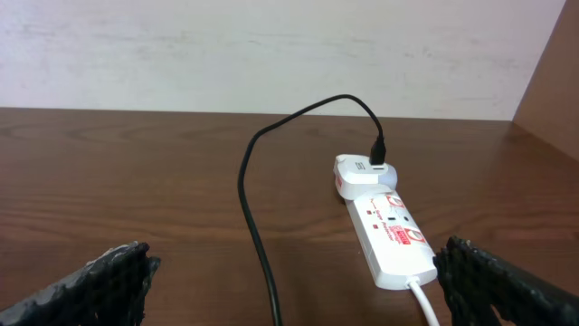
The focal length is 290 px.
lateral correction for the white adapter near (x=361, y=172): 9.0 cm right
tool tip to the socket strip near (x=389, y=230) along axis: 17.3 cm
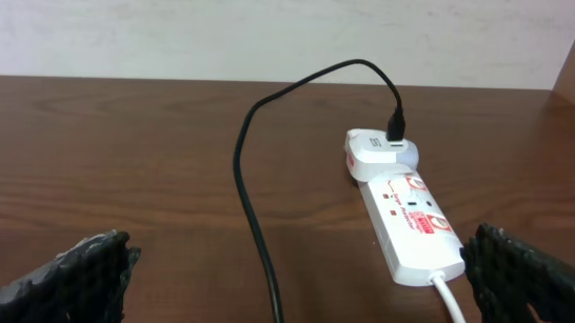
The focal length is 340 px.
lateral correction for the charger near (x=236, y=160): 6.5 cm left
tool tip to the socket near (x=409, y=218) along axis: 17.2 cm
